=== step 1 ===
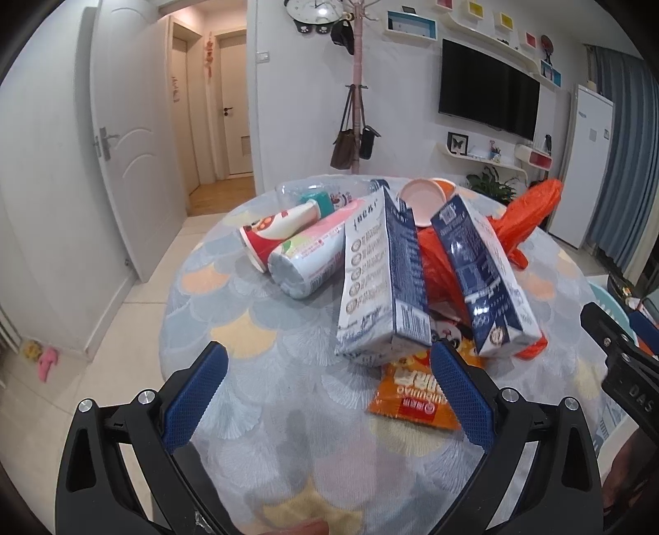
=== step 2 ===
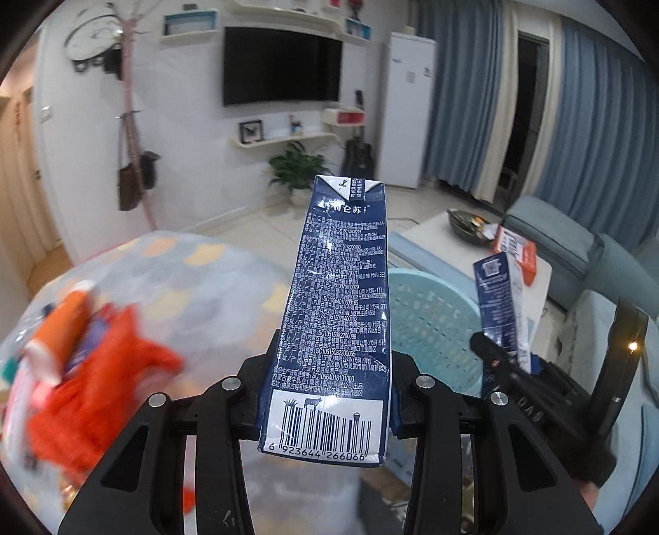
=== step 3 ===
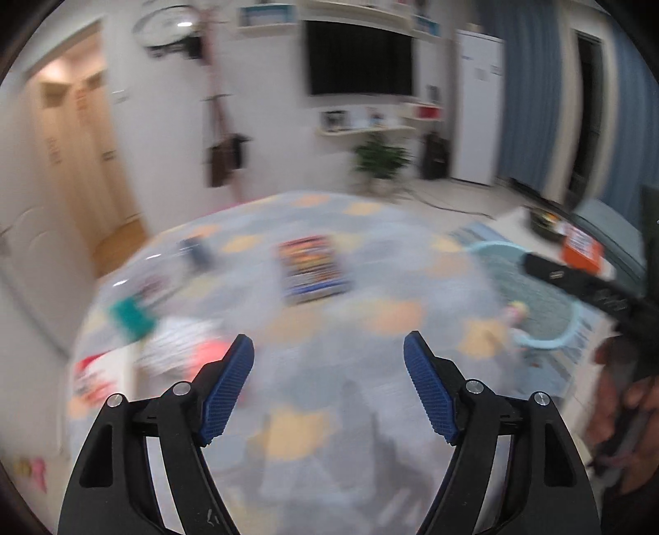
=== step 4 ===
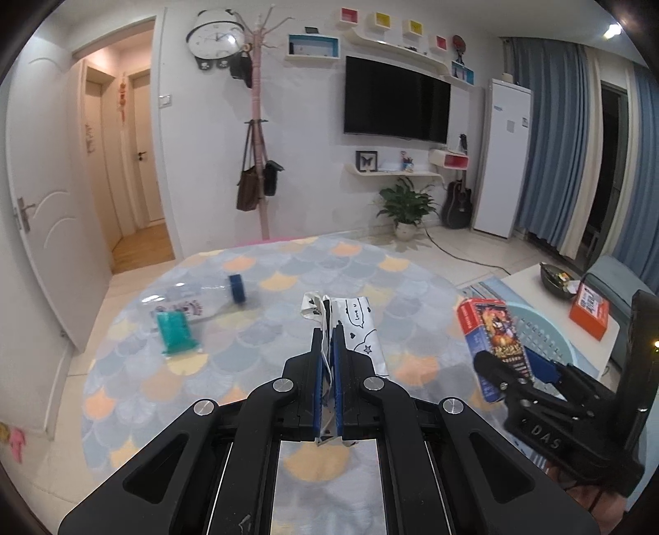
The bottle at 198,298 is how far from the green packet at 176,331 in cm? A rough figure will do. 5 cm
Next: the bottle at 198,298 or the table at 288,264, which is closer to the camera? the bottle
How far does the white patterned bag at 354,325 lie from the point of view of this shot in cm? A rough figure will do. 14 cm
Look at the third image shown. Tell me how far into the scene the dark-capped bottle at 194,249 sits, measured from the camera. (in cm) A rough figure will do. 29 cm
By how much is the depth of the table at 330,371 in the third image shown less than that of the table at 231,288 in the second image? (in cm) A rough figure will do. 6 cm
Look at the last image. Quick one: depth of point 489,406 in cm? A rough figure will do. 21 cm
